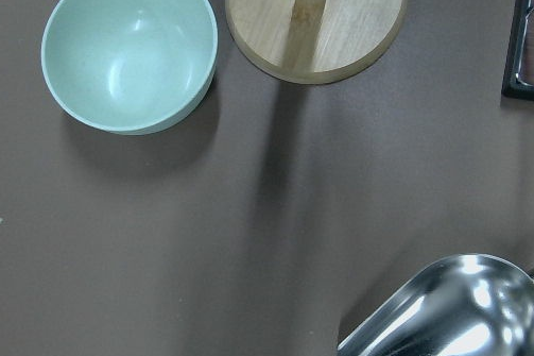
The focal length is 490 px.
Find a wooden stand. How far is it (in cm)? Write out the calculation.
Position in the image: (311, 28)
Edge pixels: (229, 28), (398, 28)
Size in the image = 398 - 229 = 169 px
Actual size ~ 13.7 cm
Distance from the camera = focal length * actual size / size in the image = 490 * 13.7 / 169 = 39.7 cm
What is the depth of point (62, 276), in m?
0.40
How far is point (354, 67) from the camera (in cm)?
39.4
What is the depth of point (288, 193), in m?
0.39
